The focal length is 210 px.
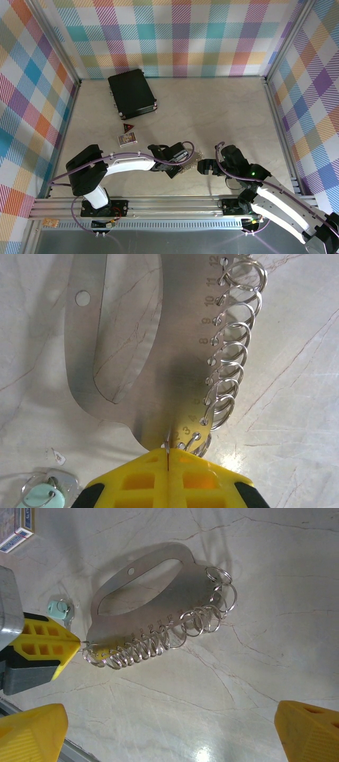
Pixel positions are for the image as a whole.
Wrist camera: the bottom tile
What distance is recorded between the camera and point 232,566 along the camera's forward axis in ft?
0.544

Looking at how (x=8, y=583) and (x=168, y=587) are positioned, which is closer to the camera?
(x=8, y=583)

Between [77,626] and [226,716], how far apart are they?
19.7cm

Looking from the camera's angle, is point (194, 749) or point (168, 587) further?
point (168, 587)

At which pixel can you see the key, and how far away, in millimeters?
(57, 607), 272 millimeters

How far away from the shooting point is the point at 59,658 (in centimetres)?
17.4

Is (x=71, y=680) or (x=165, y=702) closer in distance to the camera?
(x=165, y=702)

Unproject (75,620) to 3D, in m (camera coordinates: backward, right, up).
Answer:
(-0.258, -0.114, 0.018)

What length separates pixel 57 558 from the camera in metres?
0.290

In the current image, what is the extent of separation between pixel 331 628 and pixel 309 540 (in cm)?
6.2

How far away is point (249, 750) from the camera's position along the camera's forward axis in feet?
0.486

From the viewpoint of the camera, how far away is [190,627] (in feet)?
0.586

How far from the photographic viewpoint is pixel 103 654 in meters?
0.220

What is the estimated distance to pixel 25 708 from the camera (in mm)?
299

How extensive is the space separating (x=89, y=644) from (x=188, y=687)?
0.418 feet

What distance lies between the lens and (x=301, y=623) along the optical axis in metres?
0.139

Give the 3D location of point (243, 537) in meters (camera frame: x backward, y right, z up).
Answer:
(-0.163, 0.060, 0.078)

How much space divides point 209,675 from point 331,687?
7.9 cm

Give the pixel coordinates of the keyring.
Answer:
(148, 608)
